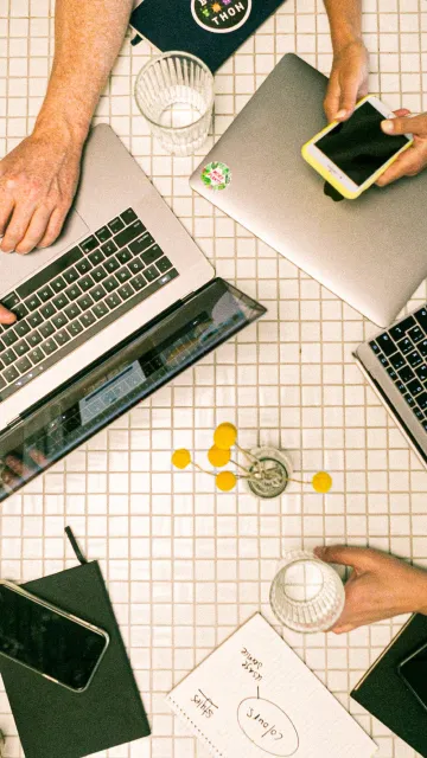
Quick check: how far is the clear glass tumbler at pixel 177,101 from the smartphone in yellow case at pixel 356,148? 215 millimetres.
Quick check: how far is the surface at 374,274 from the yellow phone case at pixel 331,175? 117 millimetres.
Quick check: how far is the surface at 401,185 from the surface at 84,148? 354 millimetres.
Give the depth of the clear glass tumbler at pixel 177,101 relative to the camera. 1213 millimetres.
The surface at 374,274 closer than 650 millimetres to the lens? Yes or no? No.
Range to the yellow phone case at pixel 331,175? 1147 millimetres.
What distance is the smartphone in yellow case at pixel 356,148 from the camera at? 1146 millimetres.
